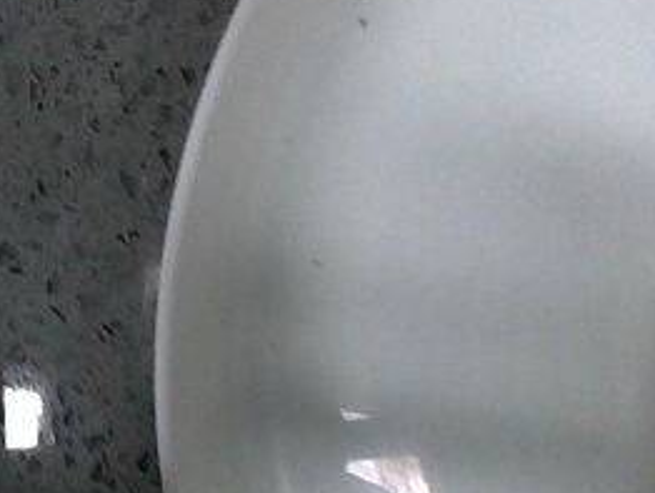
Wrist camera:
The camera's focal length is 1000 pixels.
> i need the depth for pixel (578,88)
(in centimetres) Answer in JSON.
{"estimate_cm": 13.3}
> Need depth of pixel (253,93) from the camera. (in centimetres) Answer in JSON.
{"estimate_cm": 11.3}
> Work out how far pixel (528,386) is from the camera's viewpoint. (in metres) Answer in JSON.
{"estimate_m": 0.133}
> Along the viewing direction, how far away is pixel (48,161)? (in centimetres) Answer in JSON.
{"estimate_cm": 12.1}
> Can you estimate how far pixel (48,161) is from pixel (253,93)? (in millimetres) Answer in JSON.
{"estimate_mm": 28}
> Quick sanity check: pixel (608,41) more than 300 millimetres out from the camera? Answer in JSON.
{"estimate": false}
